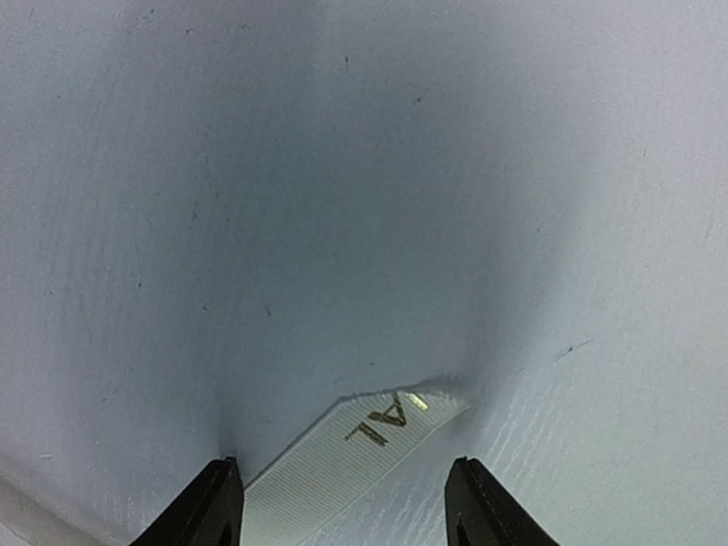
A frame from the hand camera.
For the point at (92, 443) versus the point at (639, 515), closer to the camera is the point at (92, 443).
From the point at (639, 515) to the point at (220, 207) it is 0.182 m.
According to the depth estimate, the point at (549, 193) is 0.098 m from the camera.
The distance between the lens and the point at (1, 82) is 0.071 m.
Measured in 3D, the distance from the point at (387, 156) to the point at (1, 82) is 0.095 m.
